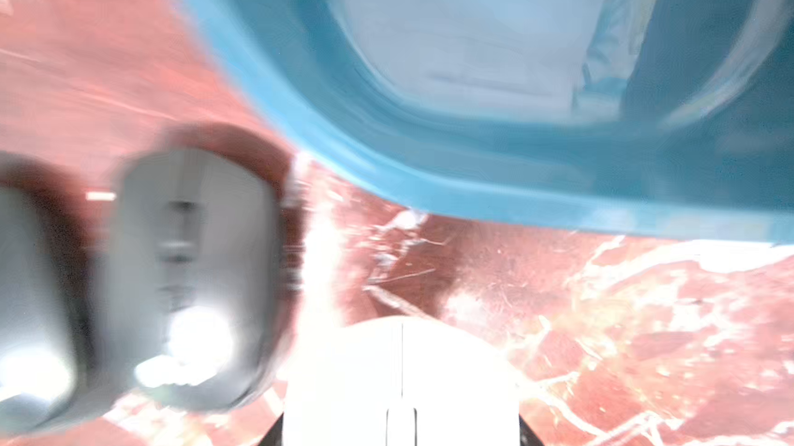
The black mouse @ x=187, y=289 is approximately 5.7 cm in width.
